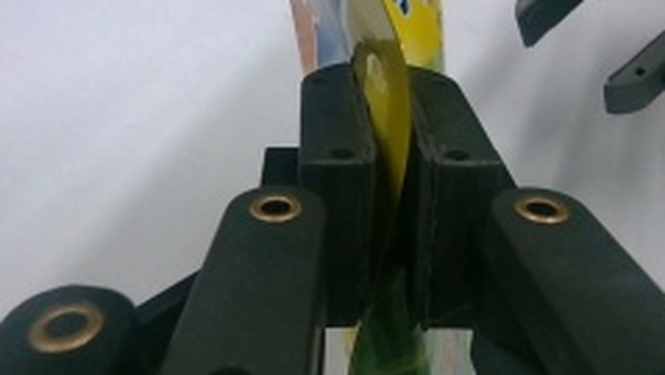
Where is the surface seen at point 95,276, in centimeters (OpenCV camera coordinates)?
(-9.1, 3.4, 23.5)

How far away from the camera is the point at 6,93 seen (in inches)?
12.33

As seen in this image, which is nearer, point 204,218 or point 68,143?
point 204,218

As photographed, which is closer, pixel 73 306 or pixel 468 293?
pixel 73 306

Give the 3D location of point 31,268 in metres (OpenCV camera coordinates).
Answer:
(-0.117, 0.031, 0.238)

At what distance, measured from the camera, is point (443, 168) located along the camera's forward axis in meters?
0.081

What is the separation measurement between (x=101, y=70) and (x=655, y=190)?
284mm

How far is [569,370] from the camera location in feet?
0.191

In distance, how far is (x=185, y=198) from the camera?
0.862 ft

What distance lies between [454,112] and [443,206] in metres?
0.020

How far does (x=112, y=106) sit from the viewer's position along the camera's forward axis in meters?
0.306

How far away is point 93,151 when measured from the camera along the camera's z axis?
284 millimetres

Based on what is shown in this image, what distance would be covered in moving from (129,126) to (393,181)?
0.755 feet

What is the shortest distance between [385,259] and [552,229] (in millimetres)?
31

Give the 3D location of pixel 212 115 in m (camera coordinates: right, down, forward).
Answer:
(-0.060, -0.036, 0.301)

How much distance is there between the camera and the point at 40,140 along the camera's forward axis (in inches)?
11.37

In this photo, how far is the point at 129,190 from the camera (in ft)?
0.873

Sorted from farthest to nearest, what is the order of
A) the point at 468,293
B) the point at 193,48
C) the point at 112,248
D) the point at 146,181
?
the point at 193,48 → the point at 146,181 → the point at 112,248 → the point at 468,293

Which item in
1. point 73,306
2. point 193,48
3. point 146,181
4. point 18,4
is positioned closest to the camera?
point 73,306

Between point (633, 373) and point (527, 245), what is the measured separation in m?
0.020

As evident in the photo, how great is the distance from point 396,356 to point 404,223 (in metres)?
0.023

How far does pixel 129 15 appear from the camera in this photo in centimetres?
36.5
